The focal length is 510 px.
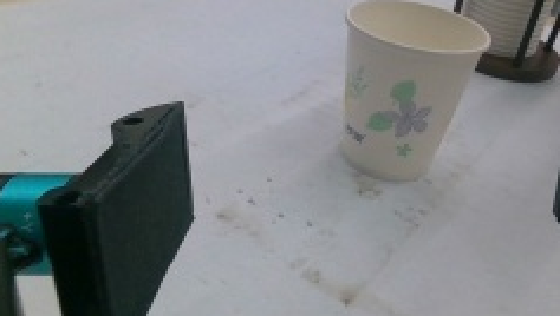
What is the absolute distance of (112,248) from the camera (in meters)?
0.073

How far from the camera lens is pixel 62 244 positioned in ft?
0.230

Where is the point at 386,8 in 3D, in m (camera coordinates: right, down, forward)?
(0.058, -0.081, 0.269)

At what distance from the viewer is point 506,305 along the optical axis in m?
0.213

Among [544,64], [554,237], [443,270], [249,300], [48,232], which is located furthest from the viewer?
[544,64]

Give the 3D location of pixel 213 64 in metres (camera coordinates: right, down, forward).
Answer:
(-0.047, -0.067, 0.372)

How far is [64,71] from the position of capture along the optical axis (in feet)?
1.117

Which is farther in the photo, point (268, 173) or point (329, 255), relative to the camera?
point (268, 173)

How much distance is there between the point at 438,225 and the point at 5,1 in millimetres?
381

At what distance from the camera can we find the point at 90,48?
1.220ft

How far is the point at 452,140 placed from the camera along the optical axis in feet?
1.048

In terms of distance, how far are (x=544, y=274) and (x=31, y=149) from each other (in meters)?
0.257

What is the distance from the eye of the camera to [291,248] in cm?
23.0

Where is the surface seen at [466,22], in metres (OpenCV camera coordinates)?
(0.099, -0.072, 0.259)

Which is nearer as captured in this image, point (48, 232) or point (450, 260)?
point (48, 232)

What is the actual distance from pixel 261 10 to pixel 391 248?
306 millimetres

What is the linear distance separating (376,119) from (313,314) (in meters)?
0.104

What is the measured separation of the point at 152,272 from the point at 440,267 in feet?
0.566

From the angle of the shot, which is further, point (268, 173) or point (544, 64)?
point (544, 64)

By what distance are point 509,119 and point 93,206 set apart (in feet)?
1.111

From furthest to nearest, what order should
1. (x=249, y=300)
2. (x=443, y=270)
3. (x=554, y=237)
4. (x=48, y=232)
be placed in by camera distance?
1. (x=554, y=237)
2. (x=443, y=270)
3. (x=249, y=300)
4. (x=48, y=232)

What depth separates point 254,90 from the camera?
345 millimetres

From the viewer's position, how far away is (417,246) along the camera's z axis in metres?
0.237
